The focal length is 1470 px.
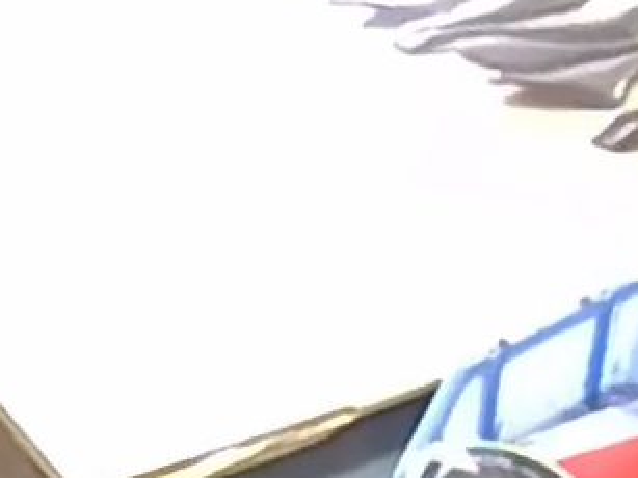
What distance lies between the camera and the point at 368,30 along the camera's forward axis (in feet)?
4.081

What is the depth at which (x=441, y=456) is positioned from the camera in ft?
1.771

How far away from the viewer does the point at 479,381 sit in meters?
0.687

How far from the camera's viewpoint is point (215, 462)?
0.681 meters

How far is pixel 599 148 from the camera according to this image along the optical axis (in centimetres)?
106.0

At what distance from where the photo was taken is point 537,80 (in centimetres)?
116.1
